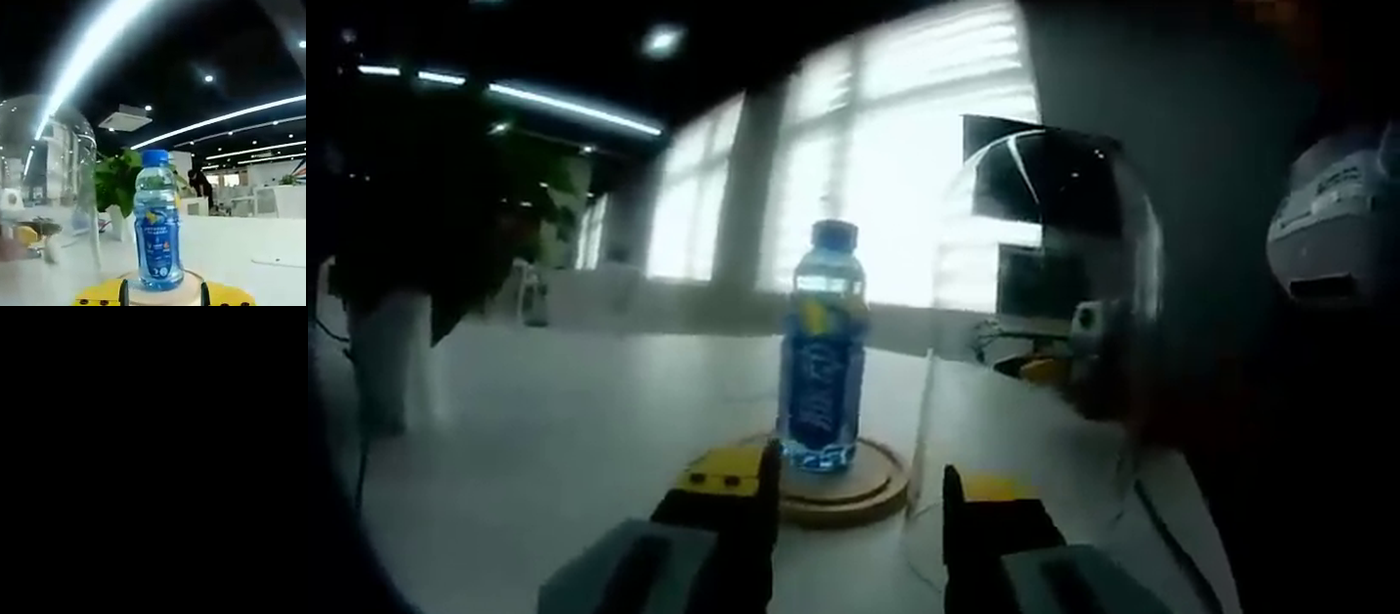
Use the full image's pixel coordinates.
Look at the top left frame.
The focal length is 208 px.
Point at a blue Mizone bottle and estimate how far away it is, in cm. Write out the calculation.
Position in the image: (157, 222)
Edge pixels: (136, 221), (178, 218)
Apparent size = √((178 - 136)² + (221 - 218)²) = 42 px
True size ≈ 5.9 cm
Distance from the camera = focal length · true size / apparent size = 208 · 5.9 / 42 = 29.2 cm
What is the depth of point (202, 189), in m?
5.191
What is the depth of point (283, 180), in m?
3.309
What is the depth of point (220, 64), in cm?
272.8
